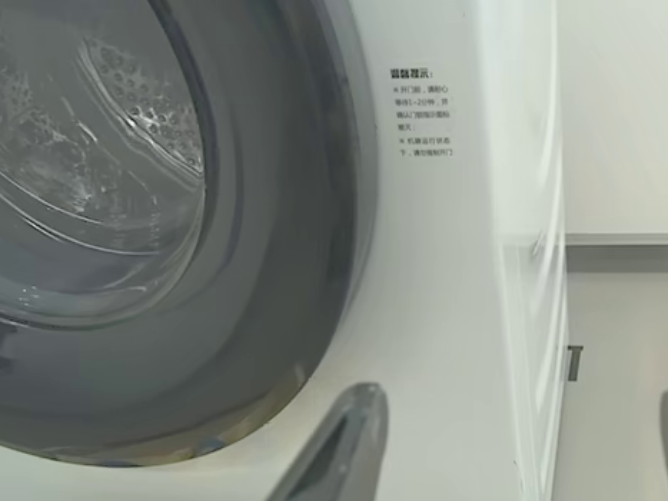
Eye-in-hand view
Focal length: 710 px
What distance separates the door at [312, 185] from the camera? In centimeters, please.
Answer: 34.3
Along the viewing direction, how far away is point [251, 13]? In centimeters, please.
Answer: 32.4
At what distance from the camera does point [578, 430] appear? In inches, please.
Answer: 28.3
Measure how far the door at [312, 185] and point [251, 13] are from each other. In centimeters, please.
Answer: 7.5
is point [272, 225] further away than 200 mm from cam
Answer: yes
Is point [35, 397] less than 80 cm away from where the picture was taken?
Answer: yes
